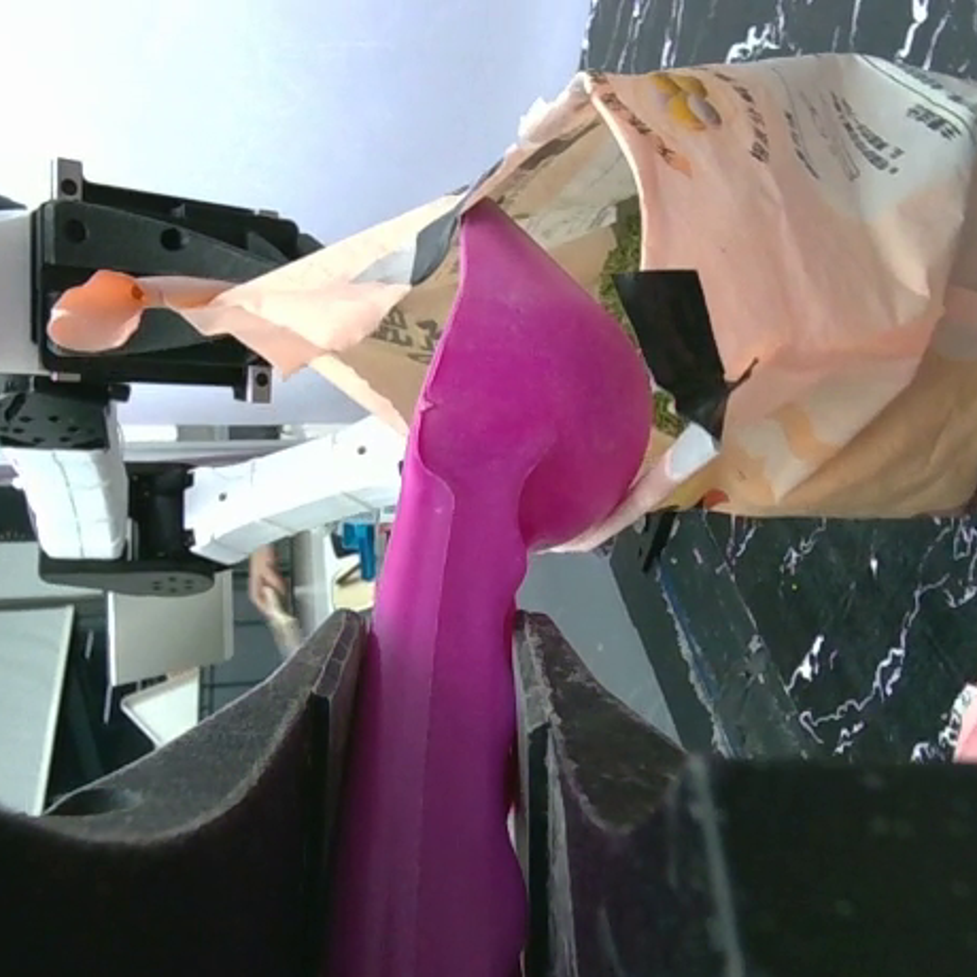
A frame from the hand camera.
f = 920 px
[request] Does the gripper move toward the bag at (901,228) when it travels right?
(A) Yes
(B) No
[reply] A
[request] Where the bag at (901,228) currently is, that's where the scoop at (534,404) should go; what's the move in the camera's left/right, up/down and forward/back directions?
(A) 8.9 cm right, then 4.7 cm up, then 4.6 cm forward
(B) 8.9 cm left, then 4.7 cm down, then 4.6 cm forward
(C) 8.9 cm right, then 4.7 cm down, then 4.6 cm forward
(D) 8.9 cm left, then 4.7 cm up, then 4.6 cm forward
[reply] A
